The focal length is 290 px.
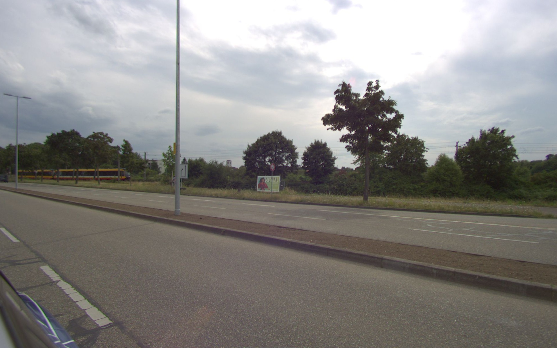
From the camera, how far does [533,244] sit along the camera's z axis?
23.0 ft

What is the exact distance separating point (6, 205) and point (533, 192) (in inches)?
2500

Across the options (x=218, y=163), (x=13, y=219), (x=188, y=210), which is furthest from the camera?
(x=218, y=163)

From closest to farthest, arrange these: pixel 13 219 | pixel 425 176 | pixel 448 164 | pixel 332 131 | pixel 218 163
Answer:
pixel 13 219 → pixel 332 131 → pixel 448 164 → pixel 425 176 → pixel 218 163

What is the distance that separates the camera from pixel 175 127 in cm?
1035

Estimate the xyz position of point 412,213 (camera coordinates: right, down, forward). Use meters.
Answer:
(8.12, 2.31, 16.96)

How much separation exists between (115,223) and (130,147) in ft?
123

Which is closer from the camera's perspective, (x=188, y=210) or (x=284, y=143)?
(x=188, y=210)

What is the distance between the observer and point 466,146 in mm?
48125

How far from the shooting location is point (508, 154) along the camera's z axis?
4560cm

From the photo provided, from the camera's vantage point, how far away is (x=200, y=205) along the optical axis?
19.5 m

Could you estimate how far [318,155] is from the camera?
53712 millimetres

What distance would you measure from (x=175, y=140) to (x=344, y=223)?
22.1 ft

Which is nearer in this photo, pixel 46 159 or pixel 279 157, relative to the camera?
pixel 279 157

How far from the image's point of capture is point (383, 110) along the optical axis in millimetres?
19250

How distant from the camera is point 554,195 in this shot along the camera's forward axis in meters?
42.9

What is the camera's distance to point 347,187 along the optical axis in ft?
162

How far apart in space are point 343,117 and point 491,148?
39.0m

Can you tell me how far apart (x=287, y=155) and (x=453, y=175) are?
27199mm

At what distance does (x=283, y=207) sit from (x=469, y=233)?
11.9 meters

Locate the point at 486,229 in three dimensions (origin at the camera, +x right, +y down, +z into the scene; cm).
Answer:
(709, 183, 965)

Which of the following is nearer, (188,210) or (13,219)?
(13,219)

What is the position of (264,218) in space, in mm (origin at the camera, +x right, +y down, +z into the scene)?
(-404, 1839, 12104)
